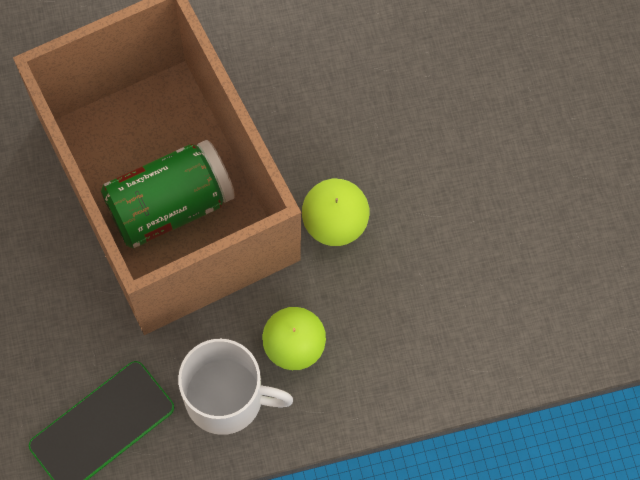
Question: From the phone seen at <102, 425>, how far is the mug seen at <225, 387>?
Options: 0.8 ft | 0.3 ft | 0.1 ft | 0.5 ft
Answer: 0.5 ft

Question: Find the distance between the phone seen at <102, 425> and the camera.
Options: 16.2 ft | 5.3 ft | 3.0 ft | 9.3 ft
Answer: 5.3 ft

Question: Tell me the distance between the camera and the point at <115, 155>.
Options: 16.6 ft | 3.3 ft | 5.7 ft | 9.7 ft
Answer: 5.7 ft

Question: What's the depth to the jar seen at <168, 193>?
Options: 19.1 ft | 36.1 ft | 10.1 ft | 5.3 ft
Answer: 5.3 ft

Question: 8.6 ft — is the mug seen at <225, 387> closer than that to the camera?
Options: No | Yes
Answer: Yes

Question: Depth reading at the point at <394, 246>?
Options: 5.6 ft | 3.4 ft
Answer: 5.6 ft

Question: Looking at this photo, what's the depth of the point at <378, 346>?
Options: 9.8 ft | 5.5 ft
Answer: 5.5 ft

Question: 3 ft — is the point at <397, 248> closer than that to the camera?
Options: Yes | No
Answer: No

